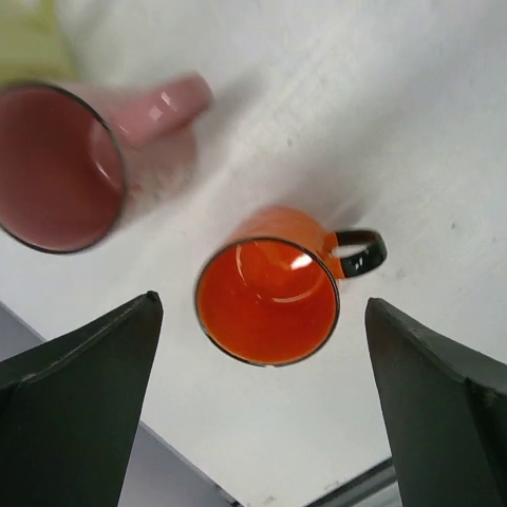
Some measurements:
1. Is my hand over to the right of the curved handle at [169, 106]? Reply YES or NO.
YES
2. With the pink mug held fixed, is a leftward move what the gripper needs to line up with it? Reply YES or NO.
YES
